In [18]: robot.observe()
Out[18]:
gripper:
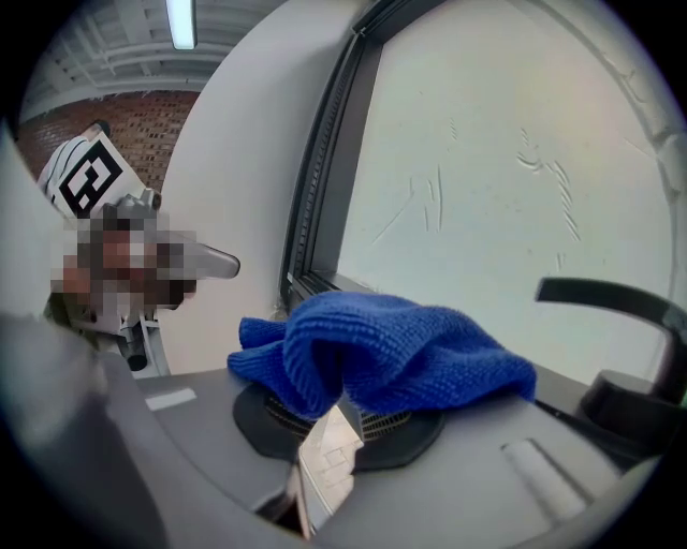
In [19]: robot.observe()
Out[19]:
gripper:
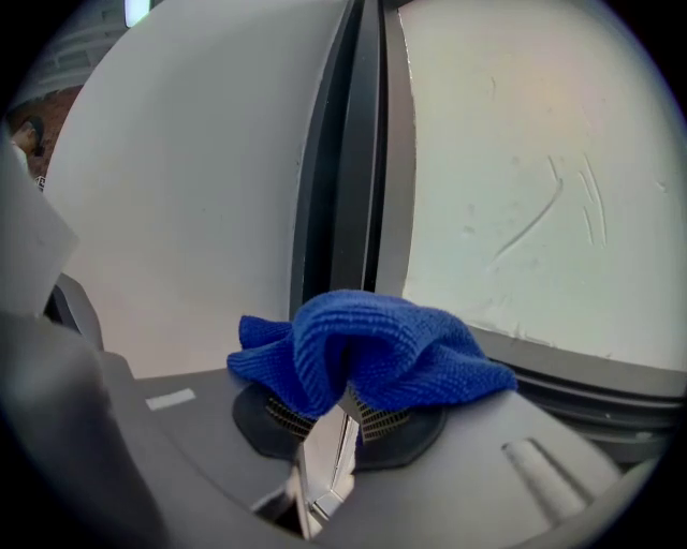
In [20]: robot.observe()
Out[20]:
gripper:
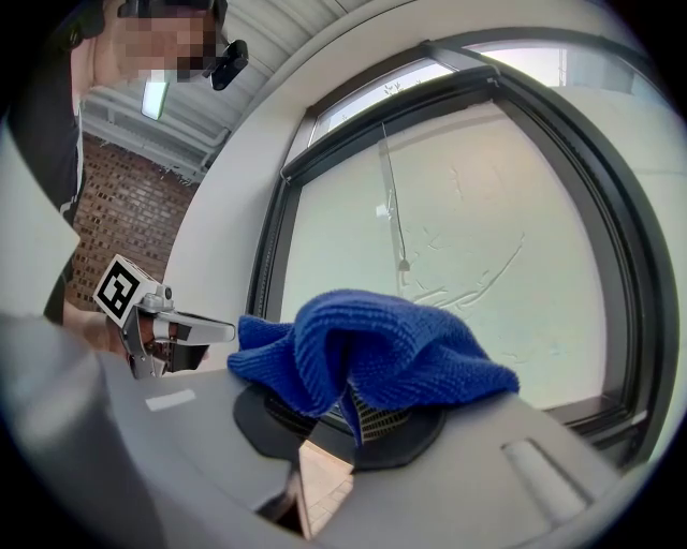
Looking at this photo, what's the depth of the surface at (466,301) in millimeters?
The distance from the camera to the surface at (466,301) is 233mm.
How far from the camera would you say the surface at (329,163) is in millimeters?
From the viewpoint of this photo, the surface at (329,163) is 556mm away.
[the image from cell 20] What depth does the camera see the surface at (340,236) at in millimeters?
The distance between the lens and the surface at (340,236) is 453mm.
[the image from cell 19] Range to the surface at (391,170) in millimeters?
The surface at (391,170) is at a depth of 122mm.
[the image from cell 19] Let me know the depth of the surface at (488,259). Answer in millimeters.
The image puts the surface at (488,259) at a depth of 114mm.
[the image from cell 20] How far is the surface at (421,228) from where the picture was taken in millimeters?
The surface at (421,228) has a depth from the camera of 315mm.
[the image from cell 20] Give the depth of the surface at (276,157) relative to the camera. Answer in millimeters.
The distance from the camera to the surface at (276,157) is 697mm.
